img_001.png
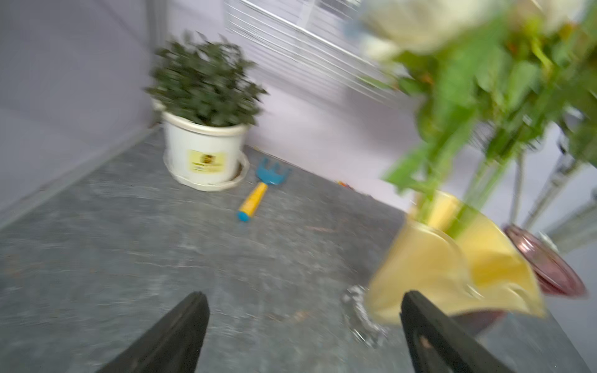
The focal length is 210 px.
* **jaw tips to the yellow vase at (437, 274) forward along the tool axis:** 9.5 cm
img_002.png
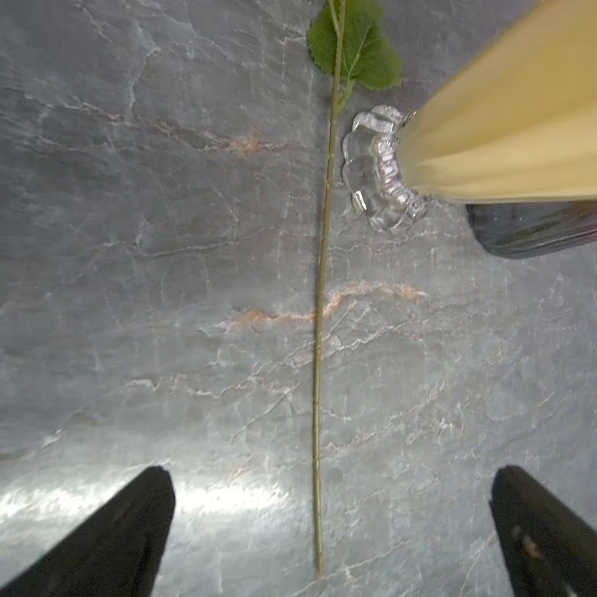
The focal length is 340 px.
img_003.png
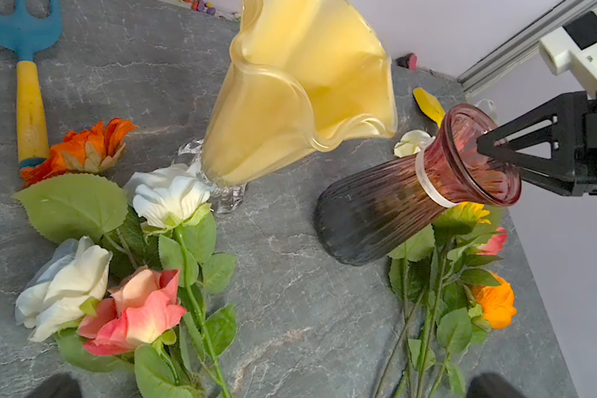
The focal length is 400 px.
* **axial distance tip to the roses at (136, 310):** 17.2 cm
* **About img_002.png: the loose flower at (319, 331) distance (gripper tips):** 13.9 cm
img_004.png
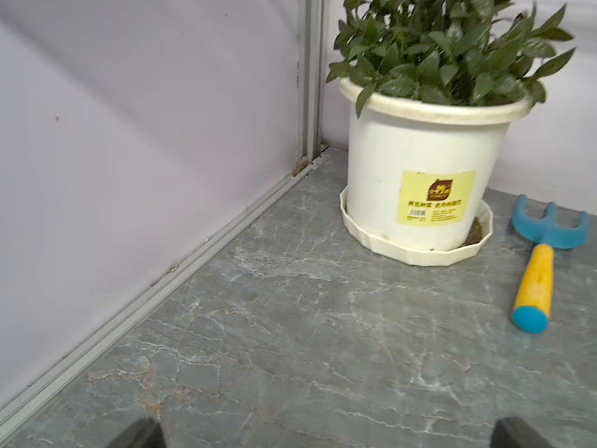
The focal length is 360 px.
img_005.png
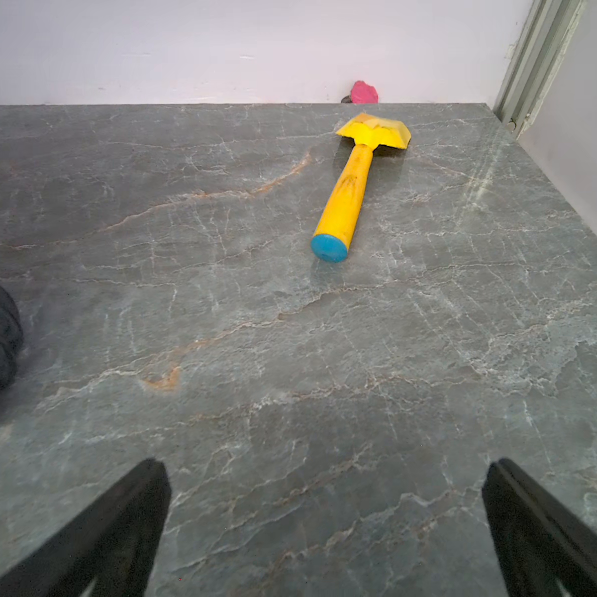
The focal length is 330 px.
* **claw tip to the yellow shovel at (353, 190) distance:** 18.9 cm
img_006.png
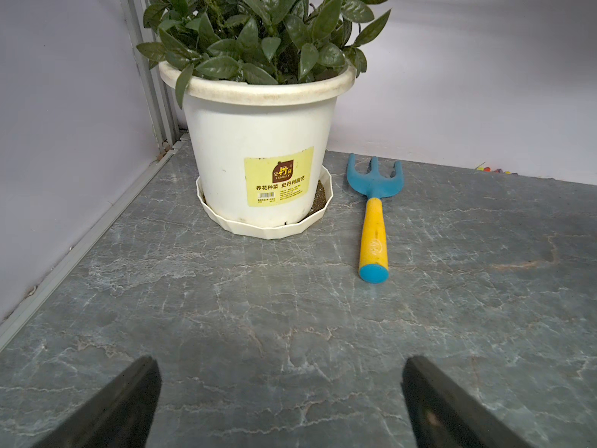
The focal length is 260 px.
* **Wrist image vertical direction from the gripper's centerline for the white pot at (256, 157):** up
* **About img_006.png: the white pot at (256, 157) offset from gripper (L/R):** 1.6 cm to the left
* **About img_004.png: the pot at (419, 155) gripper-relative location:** 8.1 cm to the right / 0.8 cm up / 22.7 cm forward
